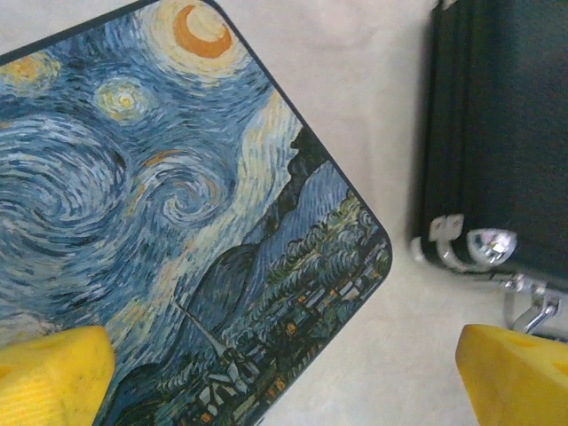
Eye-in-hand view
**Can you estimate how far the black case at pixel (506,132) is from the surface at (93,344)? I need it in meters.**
It's about 0.208 meters.

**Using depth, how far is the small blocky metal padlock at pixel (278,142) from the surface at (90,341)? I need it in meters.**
I'd need a view that shows the small blocky metal padlock, and this one doesn't.

